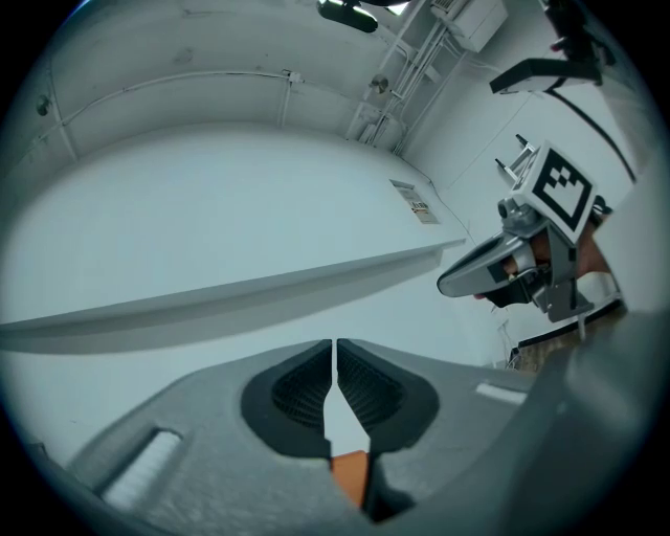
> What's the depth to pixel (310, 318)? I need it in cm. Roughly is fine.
67 cm
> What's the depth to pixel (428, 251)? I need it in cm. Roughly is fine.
117 cm
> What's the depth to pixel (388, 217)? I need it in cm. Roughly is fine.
96 cm
